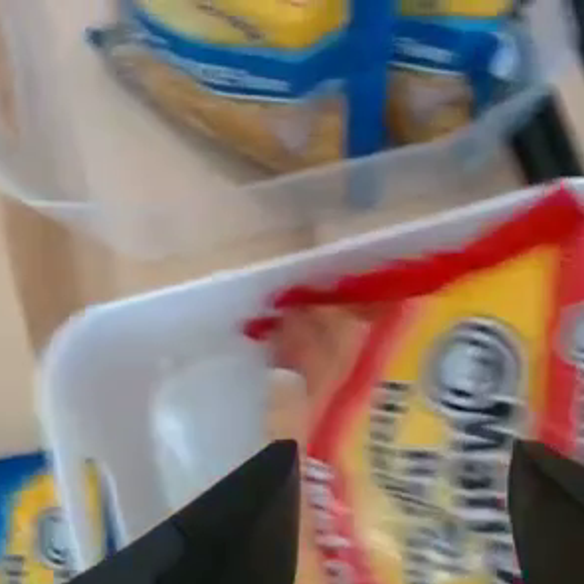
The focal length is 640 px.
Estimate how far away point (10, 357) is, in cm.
27.3
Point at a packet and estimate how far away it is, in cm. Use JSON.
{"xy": [262, 70], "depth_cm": 22.1}
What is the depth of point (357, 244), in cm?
20.2
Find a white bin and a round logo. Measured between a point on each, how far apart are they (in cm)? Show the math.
White bin: at (155, 375), depth: about 26.8 cm
Round logo: at (472, 375), depth: about 17.3 cm
Difference in the image plane: about 11.3 cm
Depth difference = 26.8 - 17.3 = 9.5 cm
Distance = sqrt(difference in the image plane^2 + depth difference^2) = sqrt(11.3^2 + 9.5^2) = 14.8 cm
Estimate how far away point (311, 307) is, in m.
0.201
